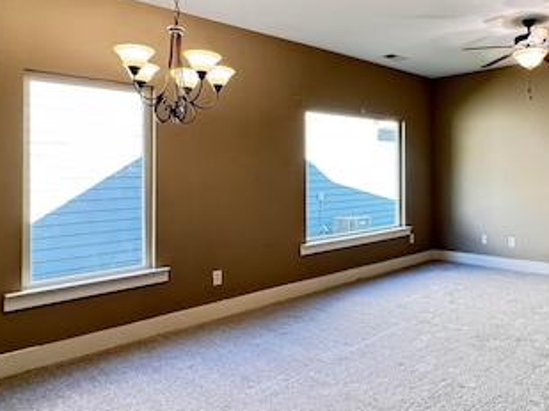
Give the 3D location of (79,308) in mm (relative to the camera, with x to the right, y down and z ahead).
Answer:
(-1345, 724, 4002)

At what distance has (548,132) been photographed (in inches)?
218

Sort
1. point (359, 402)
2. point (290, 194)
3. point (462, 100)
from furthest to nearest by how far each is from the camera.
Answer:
point (462, 100) → point (290, 194) → point (359, 402)

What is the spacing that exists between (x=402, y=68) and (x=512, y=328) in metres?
3.81

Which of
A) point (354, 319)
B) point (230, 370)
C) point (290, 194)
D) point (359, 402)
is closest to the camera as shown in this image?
point (359, 402)

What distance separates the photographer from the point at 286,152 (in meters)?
5.20

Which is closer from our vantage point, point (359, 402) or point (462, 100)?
point (359, 402)

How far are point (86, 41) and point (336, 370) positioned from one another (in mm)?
3006

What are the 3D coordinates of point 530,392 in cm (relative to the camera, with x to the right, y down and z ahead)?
(152, 110, 274)

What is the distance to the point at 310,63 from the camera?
537 centimetres

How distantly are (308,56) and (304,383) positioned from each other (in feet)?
11.6

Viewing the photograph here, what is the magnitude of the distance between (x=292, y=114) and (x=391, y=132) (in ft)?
6.23

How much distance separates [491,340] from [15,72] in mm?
3905

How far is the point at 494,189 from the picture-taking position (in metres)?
6.19

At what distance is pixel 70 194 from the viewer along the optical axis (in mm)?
3988

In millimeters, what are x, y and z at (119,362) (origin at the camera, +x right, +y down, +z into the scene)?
(-1010, 1069, 3814)

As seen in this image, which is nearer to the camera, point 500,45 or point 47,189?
point 47,189

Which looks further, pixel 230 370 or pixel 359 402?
pixel 230 370

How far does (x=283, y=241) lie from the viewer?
5221 millimetres

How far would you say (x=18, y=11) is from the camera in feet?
12.1

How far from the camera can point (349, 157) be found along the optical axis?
19.5ft

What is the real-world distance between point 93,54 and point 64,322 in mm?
1975

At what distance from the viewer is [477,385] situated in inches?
114
